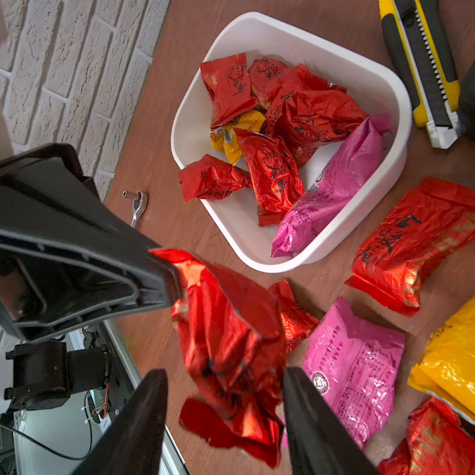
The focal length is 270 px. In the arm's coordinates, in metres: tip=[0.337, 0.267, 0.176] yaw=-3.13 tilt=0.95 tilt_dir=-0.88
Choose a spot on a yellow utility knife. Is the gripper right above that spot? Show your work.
Yellow utility knife: at (422, 70)
Spot straight below the gripper: (350, 341)
Error right in the image ≈ 0.065 m
Error up in the image ≈ 0.186 m
Image right, in the arm's axes = (cos(yaw), sin(yaw)) = (cos(-3.13), sin(-3.13)) = (-1.000, -0.012)
Image up, in the arm's axes = (-sin(yaw), cos(yaw)) = (0.012, -1.000)
Move = error right · image right + error up · image up = 0.065 · (-1.000, -0.012) + 0.186 · (0.012, -1.000) = (-0.063, -0.187) m
New position = tip + move = (0.337, 0.267) + (-0.063, -0.187) = (0.274, 0.080) m
Distance to move = √((-0.063)² + (-0.187)²) = 0.197 m
Lined up (within 0.02 m)? 0.197 ≥ 0.02, so no
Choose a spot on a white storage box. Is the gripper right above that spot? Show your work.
White storage box: at (402, 103)
Spot straight below the gripper: (350, 341)
Error right in the image ≈ 0.054 m
Error up in the image ≈ 0.136 m
Image right, in the arm's axes = (cos(yaw), sin(yaw)) = (cos(-3.13), sin(-3.13)) = (-1.000, -0.012)
Image up, in the arm's axes = (-sin(yaw), cos(yaw)) = (0.012, -1.000)
Move = error right · image right + error up · image up = 0.054 · (-1.000, -0.012) + 0.136 · (0.012, -1.000) = (-0.052, -0.137) m
New position = tip + move = (0.337, 0.267) + (-0.052, -0.137) = (0.285, 0.130) m
Distance to move = √((-0.052)² + (-0.137)²) = 0.147 m
Lined up (within 0.02 m)? 0.147 ≥ 0.02, so no
